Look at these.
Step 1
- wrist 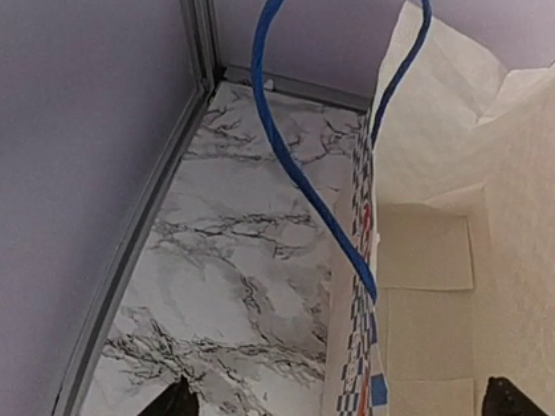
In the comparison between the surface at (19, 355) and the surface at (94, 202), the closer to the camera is the surface at (19, 355).
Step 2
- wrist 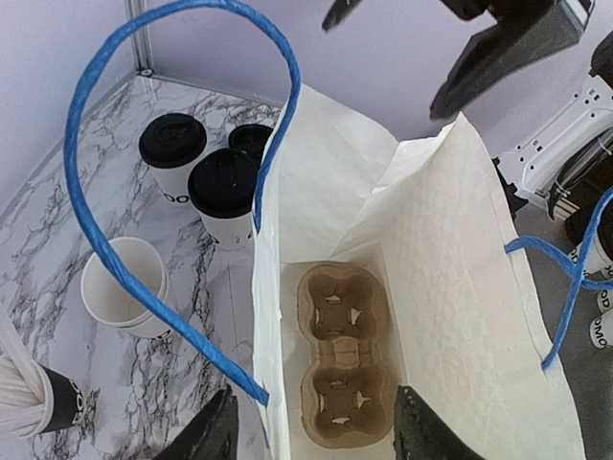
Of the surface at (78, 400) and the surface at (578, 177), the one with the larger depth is the surface at (578, 177).
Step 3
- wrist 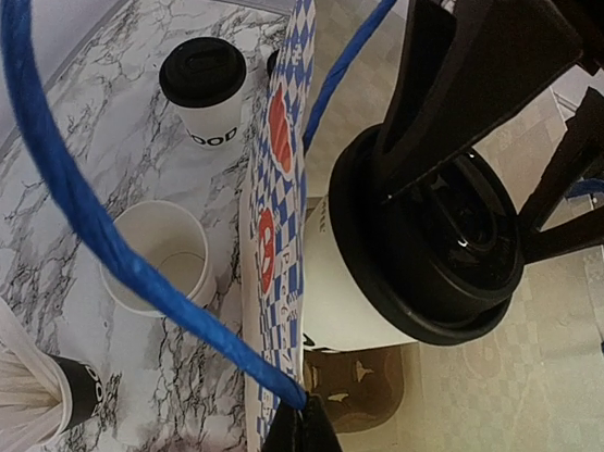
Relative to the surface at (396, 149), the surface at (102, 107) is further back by 0.35 m.
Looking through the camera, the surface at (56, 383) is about 0.24 m away.
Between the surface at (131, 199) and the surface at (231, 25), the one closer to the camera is the surface at (131, 199).
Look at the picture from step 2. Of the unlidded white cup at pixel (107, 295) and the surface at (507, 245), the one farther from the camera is the unlidded white cup at pixel (107, 295).
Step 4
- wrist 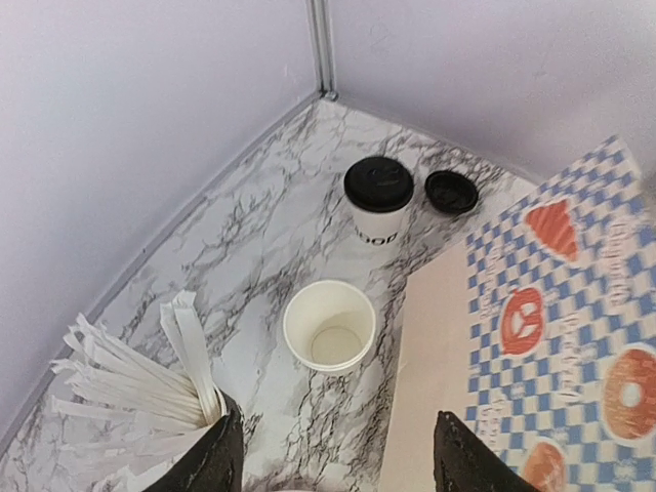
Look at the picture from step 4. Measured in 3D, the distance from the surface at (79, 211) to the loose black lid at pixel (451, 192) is 0.59 m.
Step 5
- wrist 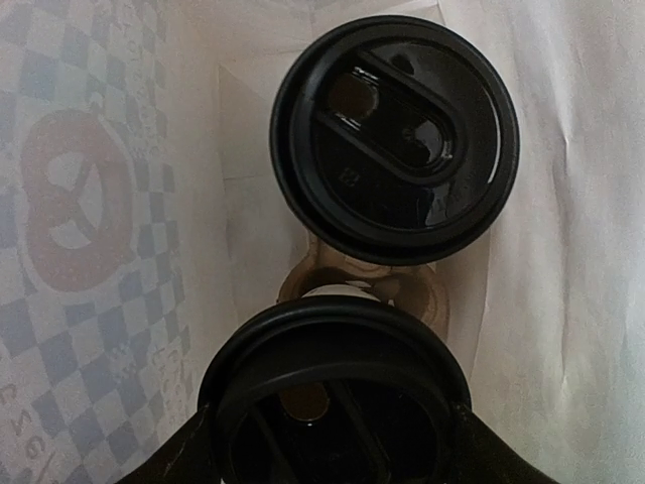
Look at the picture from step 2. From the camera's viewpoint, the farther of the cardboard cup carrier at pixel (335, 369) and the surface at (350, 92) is the surface at (350, 92).
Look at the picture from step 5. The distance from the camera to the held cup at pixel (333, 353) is 0.08 m.
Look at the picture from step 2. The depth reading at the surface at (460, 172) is 0.22 m.
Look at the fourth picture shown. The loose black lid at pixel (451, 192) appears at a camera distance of 0.54 m.
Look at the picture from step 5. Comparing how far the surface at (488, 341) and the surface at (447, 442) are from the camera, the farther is the surface at (488, 341).
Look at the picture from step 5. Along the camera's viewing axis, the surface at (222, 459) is 0.08 m out.
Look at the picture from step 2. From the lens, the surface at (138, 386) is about 0.32 m away.
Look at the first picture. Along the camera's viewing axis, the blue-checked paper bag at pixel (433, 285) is 0.45 m out.
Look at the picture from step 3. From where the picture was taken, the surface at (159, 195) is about 0.40 m away.
